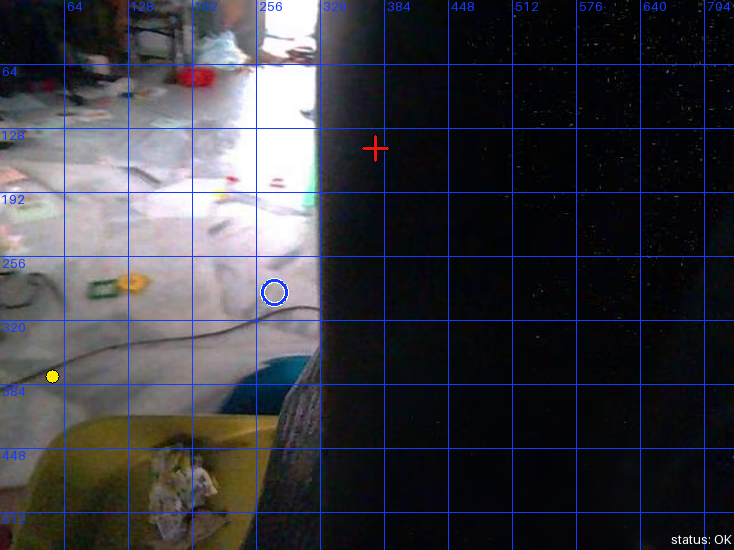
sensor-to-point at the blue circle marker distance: 49.0 inches
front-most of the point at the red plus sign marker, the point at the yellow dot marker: The point at the red plus sign marker
